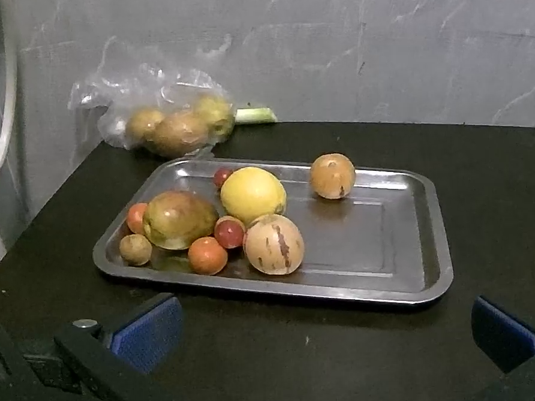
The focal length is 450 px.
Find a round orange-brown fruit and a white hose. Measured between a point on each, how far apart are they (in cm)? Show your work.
Round orange-brown fruit: at (332, 175), depth ≈ 44.5 cm
White hose: at (9, 47), depth ≈ 51.0 cm
Offset across the image ≈ 50.8 cm
Depth offset = 51.0 − 44.5 = 6.5 cm
Total distance = √(offset across the image² + depth offset²) = √(50.8² + 6.5²) = 51.2 cm
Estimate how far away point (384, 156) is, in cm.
55.6
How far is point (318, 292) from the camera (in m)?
0.330
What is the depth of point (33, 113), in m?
0.614
